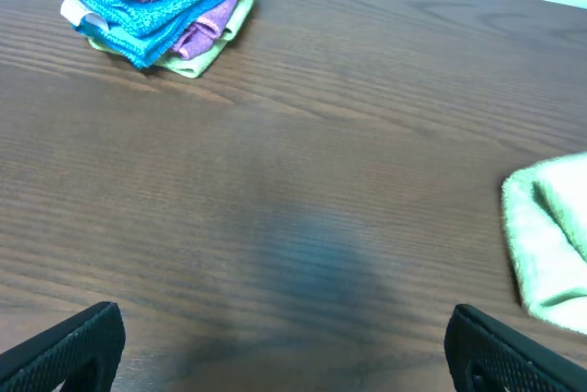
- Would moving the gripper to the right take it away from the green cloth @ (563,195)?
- No.
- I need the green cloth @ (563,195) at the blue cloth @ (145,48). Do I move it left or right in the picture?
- Left.
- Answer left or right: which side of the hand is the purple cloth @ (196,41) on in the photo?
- Left.
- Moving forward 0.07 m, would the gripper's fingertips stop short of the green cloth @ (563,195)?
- Yes.
